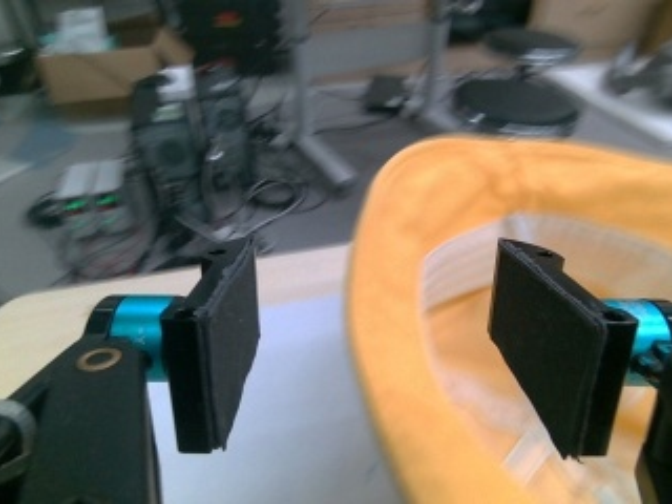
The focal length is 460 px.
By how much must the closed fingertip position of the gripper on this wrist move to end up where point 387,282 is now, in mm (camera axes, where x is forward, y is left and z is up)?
(50, -10, -4)

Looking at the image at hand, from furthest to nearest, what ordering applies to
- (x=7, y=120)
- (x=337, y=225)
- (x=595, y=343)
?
(x=7, y=120) → (x=337, y=225) → (x=595, y=343)

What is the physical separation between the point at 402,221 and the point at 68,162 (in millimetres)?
1971

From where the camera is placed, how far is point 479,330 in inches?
9.50

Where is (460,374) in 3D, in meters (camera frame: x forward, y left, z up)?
(0.239, -0.066, -0.064)

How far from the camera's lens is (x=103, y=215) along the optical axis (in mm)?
1382

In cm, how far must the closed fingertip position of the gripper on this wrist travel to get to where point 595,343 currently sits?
5.4

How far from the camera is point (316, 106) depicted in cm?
223.0

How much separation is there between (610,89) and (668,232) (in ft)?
7.966

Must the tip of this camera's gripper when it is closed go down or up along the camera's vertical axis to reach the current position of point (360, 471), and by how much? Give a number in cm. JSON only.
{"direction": "down", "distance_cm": 9.4}

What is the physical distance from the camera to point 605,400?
0.072 m

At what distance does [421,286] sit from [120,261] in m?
1.325

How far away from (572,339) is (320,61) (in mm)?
1683

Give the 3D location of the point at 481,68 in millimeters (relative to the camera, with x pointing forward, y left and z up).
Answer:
(2576, -826, 1041)

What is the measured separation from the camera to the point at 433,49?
5.795 ft

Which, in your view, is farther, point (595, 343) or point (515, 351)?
point (515, 351)

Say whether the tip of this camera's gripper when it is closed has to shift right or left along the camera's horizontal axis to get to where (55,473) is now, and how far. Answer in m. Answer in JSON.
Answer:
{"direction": "left", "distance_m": 0.037}

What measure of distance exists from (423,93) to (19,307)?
1880 mm

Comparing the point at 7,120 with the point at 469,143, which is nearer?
the point at 469,143

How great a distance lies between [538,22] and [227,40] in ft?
5.541

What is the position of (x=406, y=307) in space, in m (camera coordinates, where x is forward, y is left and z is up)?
(0.165, -0.025, -0.020)

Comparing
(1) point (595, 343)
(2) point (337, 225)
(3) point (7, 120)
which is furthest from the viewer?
(3) point (7, 120)

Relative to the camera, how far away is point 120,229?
56.14 inches

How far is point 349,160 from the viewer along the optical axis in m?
1.796

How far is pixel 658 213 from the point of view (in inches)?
8.45

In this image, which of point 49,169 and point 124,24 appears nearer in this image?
point 49,169

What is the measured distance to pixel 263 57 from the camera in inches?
97.02
